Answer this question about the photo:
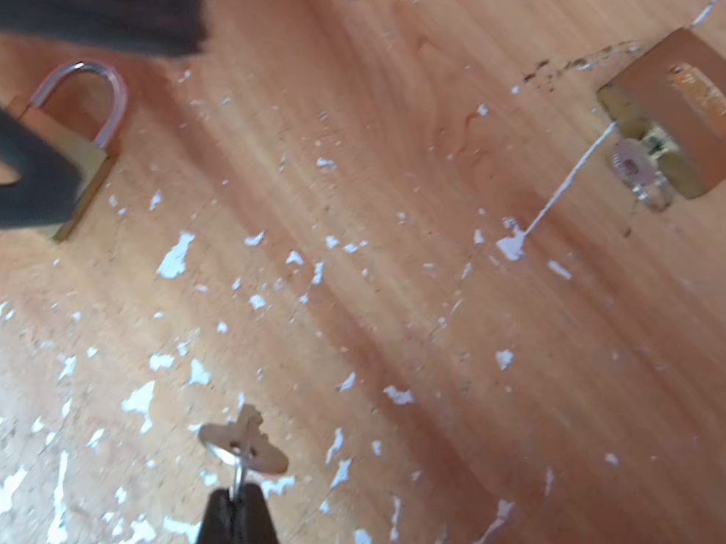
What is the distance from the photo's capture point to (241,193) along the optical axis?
0.203m

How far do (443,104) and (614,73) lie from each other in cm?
8.2

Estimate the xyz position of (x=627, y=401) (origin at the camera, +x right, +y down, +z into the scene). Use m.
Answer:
(0.098, 0.046, 0.230)

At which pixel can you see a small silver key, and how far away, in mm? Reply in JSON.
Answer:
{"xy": [243, 448], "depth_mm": 184}

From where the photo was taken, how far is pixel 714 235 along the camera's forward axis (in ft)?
0.832

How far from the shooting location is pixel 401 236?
8.58 inches

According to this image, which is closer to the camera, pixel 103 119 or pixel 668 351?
pixel 103 119

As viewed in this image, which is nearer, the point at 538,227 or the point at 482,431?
the point at 482,431

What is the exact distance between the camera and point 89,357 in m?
0.176

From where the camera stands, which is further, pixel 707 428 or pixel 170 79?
pixel 707 428

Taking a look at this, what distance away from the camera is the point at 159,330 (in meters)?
0.185

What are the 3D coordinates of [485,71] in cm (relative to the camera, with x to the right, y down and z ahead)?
(5.3, -8.7, 24.2)

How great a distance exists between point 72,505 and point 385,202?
16.7cm

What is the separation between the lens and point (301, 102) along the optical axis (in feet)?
0.711

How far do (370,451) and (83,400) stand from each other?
0.367ft

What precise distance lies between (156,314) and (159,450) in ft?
0.158

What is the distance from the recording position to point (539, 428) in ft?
0.719

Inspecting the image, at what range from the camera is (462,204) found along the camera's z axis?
22.7 centimetres
